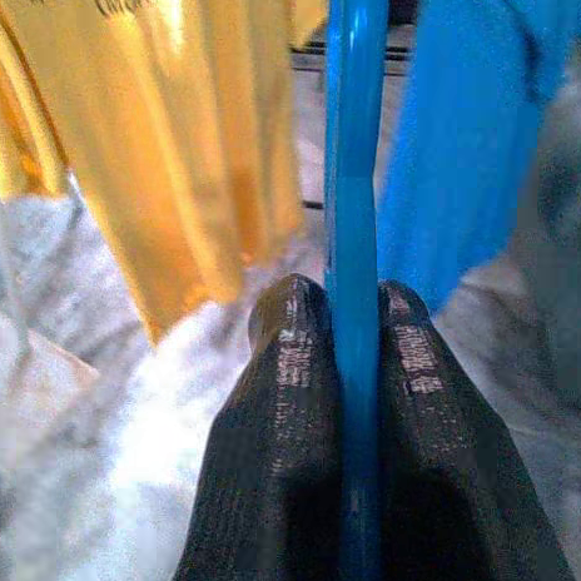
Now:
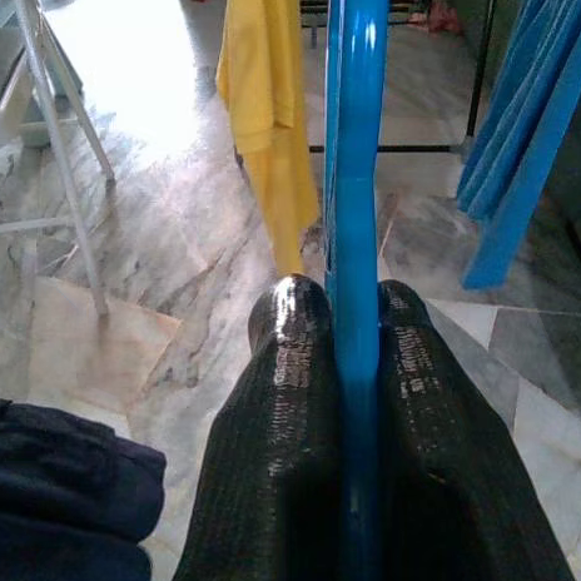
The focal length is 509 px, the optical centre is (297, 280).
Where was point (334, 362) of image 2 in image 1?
on the gripper
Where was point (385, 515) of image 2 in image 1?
on the gripper
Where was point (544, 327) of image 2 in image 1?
hidden
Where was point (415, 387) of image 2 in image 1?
on the gripper
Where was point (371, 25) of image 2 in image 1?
moved
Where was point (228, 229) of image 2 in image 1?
hidden
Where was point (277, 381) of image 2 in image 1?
on the gripper
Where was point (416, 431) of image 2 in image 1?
on the gripper
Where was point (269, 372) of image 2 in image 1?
on the gripper
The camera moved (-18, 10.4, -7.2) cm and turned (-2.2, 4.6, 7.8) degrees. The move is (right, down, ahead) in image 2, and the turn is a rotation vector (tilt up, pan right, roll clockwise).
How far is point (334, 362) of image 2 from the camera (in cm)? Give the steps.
In image 1: it moves with the camera, so can't triangulate
Depth ~ 7.0 cm
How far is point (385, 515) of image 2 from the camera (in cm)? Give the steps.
In image 1: it moves with the camera, so can't triangulate
Depth ~ 6.5 cm
